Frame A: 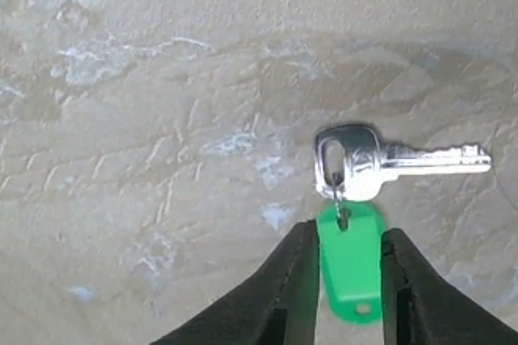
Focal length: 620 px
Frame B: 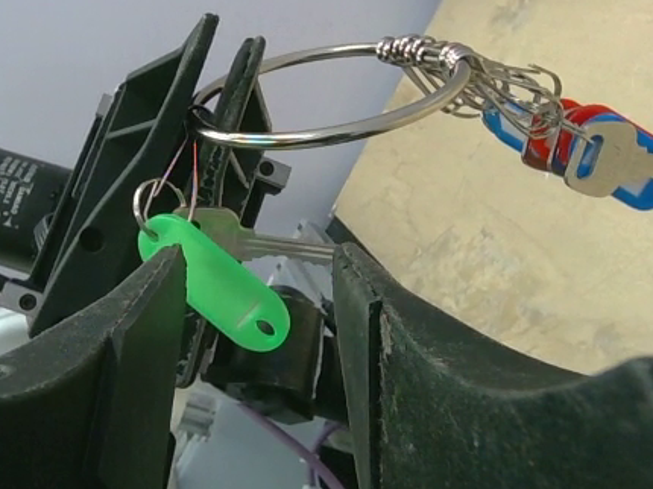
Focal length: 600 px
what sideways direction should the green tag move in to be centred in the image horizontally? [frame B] Right.
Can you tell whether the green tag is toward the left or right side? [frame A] Right.
